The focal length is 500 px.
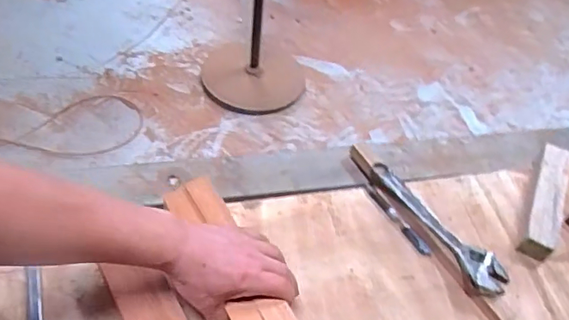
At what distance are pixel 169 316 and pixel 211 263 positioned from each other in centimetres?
8.9

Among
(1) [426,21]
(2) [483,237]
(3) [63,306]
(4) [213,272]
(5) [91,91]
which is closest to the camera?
(4) [213,272]

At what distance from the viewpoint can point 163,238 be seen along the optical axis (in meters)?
0.449

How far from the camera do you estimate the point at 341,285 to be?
648mm

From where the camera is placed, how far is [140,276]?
1.767 ft

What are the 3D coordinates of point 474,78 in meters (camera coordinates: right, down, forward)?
(0.764, -0.322, 2.147)

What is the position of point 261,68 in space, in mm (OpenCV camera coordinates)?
(-95, -353, 1989)

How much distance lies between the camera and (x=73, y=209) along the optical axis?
1.255ft

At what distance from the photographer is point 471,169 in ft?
2.753

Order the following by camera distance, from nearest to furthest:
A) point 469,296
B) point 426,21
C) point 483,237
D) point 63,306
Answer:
point 63,306, point 469,296, point 483,237, point 426,21

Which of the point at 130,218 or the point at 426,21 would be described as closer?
the point at 130,218

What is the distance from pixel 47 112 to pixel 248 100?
2.348 ft

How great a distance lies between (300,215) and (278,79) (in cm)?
132.1

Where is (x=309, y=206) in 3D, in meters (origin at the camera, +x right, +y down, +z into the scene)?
(0.035, 0.068, 0.718)

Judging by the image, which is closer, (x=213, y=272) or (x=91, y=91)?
(x=213, y=272)

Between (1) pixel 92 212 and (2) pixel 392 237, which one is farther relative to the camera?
(2) pixel 392 237

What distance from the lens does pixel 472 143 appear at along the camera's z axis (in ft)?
2.898

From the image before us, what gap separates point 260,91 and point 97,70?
61.3cm

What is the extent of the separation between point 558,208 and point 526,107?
1.514 meters

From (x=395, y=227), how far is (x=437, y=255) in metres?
0.066

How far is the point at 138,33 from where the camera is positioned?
6.612ft

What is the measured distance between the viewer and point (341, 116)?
1.949m

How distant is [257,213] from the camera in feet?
2.294
